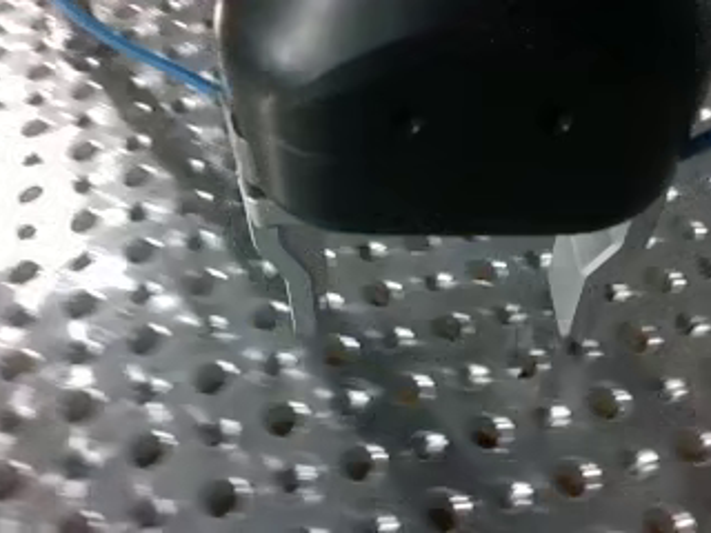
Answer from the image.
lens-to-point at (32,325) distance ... 7 inches.
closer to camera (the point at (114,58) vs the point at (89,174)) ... The point at (89,174).
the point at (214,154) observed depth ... 8 inches.
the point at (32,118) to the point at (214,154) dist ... 2 inches.
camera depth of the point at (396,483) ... 5 inches.
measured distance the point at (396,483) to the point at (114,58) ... 7 inches.
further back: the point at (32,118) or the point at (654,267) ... The point at (32,118).
